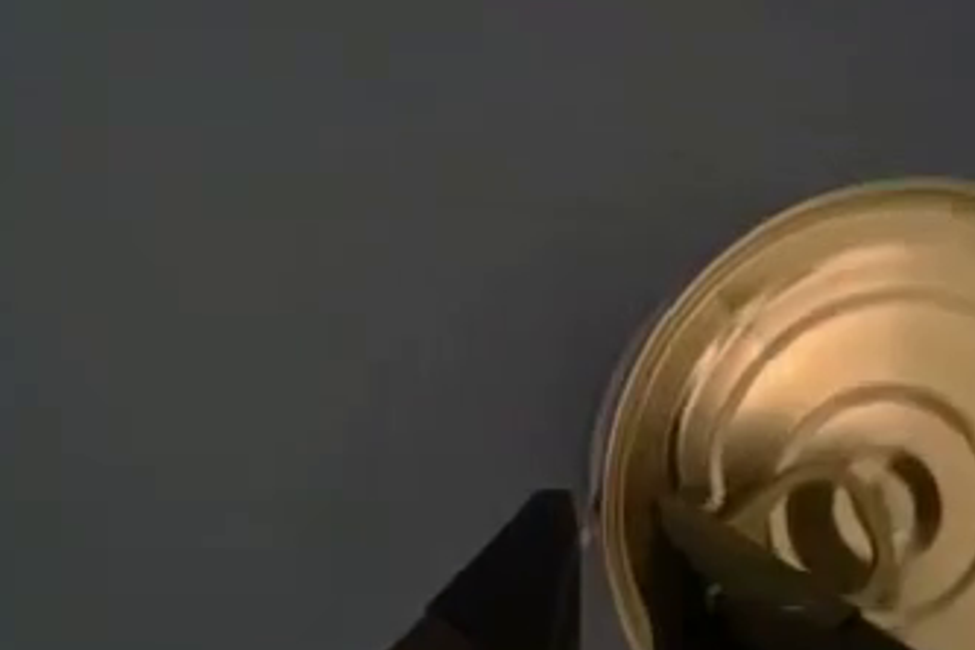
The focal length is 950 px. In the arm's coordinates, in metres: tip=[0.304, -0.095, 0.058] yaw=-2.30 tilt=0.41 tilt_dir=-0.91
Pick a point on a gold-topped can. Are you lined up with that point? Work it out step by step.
Gold-topped can: at (912, 446)
Where the gripper would land: (567, 506)
Gap right in the picture ≈ 0.036 m
Gap up in the picture ≈ 0.011 m
Picture right, in the arm's axes = (cos(yaw), sin(yaw)) = (cos(-2.30), sin(-2.30)) = (-0.666, -0.746)
Picture up, in the arm's axes = (-sin(yaw), cos(yaw)) = (0.746, -0.666)
Move = gap right × picture right + gap up × picture up = 0.036 × (-0.666, -0.746) + 0.011 × (0.746, -0.666) = (-0.016, -0.034) m
Goal = tip + move = (0.304, -0.095) + (-0.016, -0.034) = (0.288, -0.129) m
Length of the move = √((-0.016)² + (-0.034)²) = 0.038 m
Lined up (within 0.02 m)? 0.038 ≥ 0.02, so no
